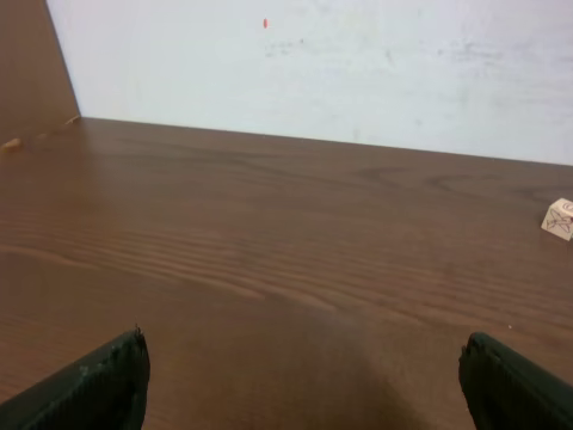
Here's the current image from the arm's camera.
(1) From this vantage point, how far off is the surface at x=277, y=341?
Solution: 29.0 centimetres
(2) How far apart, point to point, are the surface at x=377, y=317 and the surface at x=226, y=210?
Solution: 21.2 centimetres
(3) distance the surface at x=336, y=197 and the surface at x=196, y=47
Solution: 32.6 centimetres
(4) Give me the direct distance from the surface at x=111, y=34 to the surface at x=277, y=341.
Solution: 56.0 centimetres
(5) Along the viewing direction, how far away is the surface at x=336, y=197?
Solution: 46.4 centimetres
